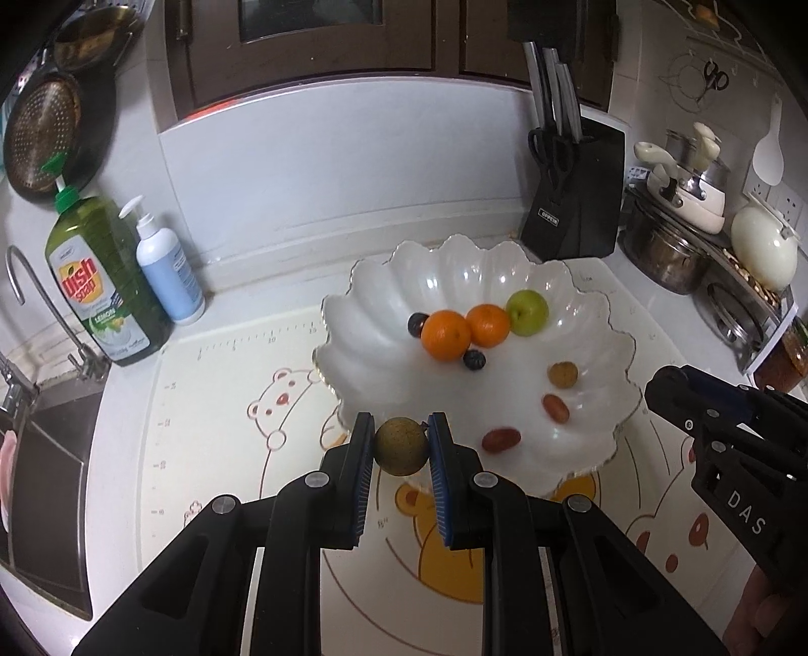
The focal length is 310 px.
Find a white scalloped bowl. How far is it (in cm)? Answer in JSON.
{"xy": [354, 374], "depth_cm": 26.1}
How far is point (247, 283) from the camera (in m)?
0.402
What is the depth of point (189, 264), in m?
0.358
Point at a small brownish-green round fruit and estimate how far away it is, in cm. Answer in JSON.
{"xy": [400, 445], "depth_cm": 10.4}
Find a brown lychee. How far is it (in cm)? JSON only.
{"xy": [561, 376], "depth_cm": 26.1}
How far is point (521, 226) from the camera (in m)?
0.475
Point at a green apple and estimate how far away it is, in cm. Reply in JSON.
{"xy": [528, 312], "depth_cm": 29.1}
